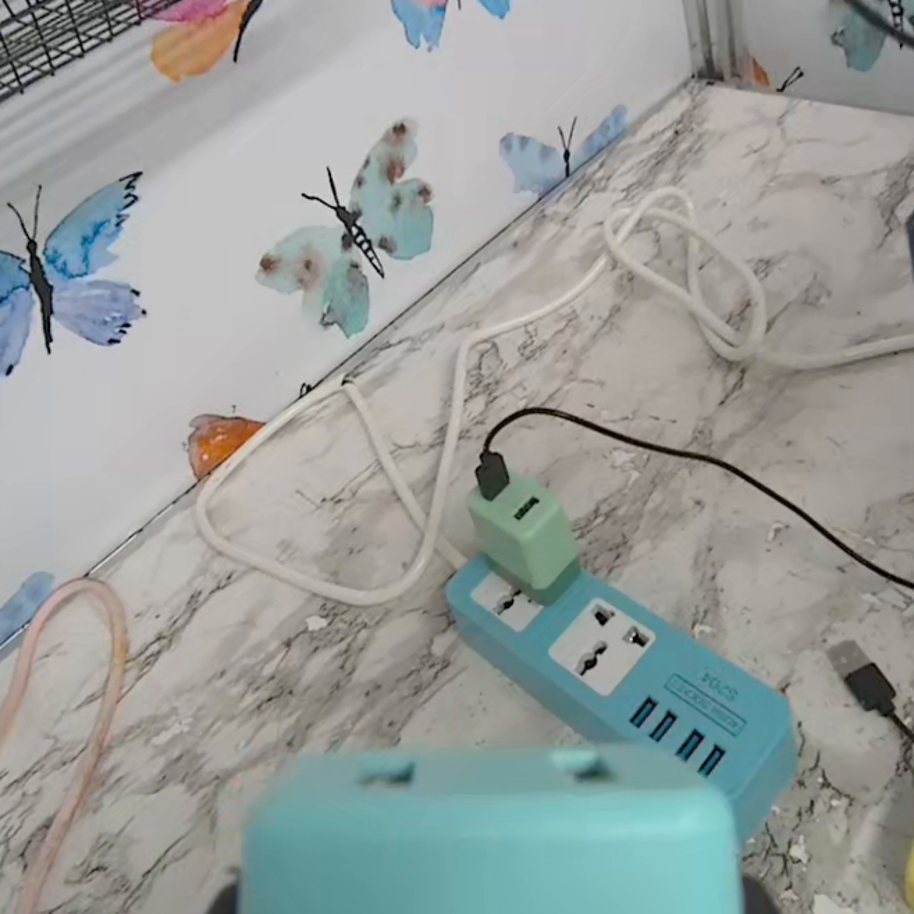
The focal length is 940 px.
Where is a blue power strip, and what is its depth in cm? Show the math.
Pixel: (587, 653)
Edge pixels: (461, 570), (786, 782)
Size in pixels = √((786 − 461)² + (782 − 570)²) = 388 px
Real size ≈ 15.8 cm
Depth = focal length × real size / size in pixels = 940 × 15.8 / 388 = 38.3 cm
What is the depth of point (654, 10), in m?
0.774
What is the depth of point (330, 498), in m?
0.542
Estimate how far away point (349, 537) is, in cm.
51.6
